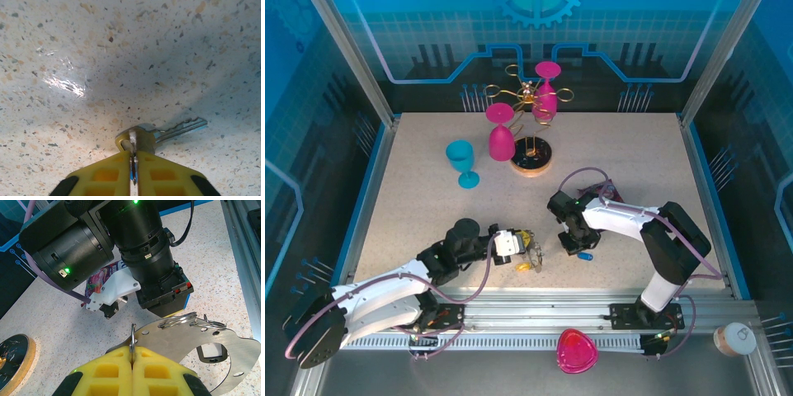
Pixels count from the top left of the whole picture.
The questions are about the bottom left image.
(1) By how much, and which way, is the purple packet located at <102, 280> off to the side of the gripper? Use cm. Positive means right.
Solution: -7.6
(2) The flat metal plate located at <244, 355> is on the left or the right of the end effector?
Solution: right
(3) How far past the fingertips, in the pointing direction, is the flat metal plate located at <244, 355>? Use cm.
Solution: 2.3
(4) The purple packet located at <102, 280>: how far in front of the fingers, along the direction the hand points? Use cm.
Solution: 29.8
